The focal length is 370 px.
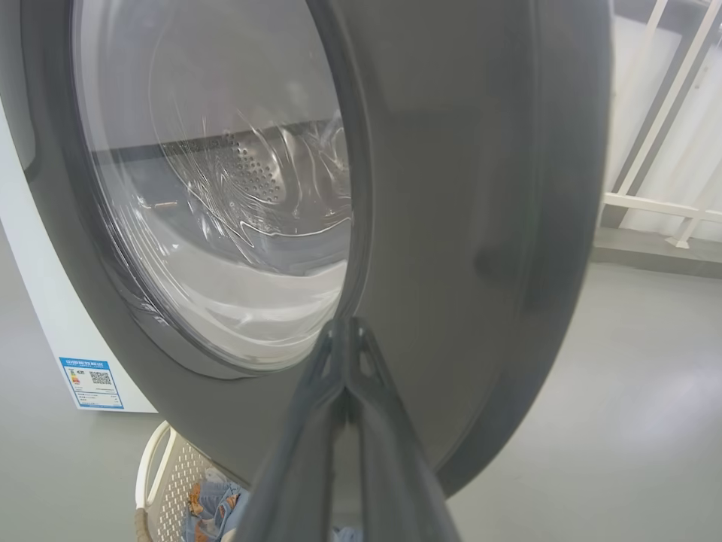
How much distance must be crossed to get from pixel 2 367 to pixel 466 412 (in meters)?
0.789

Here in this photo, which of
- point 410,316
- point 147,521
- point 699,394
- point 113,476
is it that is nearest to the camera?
point 410,316

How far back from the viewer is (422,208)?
4.93 inches

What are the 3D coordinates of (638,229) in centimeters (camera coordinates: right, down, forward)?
(102.2, -14.9, 137.4)

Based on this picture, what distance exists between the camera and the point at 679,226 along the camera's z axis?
1318 millimetres

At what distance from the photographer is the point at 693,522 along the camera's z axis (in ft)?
1.825

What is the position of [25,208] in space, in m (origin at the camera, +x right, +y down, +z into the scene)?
(-0.341, -0.064, 0.365)

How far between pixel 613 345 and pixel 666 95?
0.786 m

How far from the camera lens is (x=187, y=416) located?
0.305 m

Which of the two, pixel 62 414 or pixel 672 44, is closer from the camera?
pixel 62 414

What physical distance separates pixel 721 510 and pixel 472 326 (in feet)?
2.599

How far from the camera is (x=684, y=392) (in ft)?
2.643

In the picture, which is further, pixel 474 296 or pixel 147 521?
pixel 147 521

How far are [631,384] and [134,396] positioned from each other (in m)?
0.946

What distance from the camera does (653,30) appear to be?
38.80 inches

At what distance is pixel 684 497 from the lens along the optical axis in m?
0.590

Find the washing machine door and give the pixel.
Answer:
(462, 225)

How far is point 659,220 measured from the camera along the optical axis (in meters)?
1.325
